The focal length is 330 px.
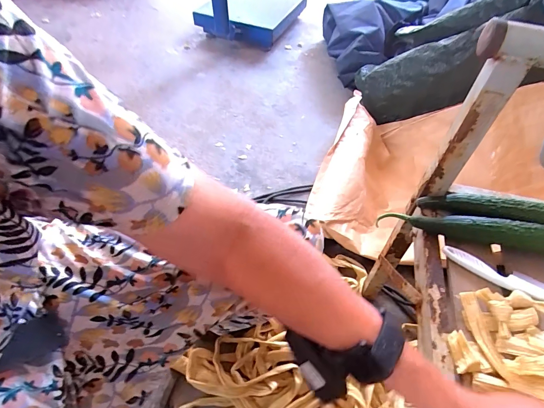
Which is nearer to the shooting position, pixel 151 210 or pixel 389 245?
pixel 151 210

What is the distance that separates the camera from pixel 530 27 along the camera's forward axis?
263 mm

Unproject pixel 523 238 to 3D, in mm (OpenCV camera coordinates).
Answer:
(305, 42, 366)

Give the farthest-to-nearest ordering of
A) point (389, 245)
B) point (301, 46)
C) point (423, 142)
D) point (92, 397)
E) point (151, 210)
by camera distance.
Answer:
point (301, 46)
point (423, 142)
point (389, 245)
point (92, 397)
point (151, 210)

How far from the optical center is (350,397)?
0.54 meters

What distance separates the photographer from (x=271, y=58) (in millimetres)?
1253

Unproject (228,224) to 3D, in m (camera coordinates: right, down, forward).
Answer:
(-0.031, 0.015, 0.243)

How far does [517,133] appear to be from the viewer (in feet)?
2.66

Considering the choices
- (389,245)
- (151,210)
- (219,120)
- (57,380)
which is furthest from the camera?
(219,120)

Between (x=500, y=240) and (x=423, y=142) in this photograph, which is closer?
(x=500, y=240)

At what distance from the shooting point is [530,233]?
364mm

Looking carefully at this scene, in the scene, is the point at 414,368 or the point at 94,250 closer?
the point at 414,368

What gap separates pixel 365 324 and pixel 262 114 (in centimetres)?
94.5

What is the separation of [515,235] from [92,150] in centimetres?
43.3

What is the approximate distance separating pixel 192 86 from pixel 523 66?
106.3 cm

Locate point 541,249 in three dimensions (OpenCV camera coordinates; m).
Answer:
(0.330, 0.056, 0.368)

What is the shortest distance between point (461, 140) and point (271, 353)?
0.49 metres

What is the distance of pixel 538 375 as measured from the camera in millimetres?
277

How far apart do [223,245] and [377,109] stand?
0.93 metres

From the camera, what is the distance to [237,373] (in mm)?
607

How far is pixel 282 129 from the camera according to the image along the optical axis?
1061mm

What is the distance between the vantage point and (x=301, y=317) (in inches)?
9.95

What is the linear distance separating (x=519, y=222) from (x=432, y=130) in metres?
0.61
